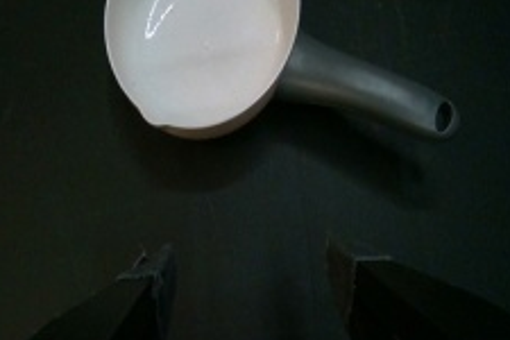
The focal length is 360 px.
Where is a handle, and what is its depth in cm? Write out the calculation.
Pixel: (316, 73)
Edge pixels: (288, 63), (454, 131)
Apparent size = √((454 - 288)² + (131 - 63)²) = 179 px
Physical size ≈ 8.3 cm
Depth = focal length × physical size / apparent size = 360 × 8.3 / 179 = 16.7 cm
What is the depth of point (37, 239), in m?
0.202
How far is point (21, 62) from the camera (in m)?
0.233
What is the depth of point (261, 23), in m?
0.205
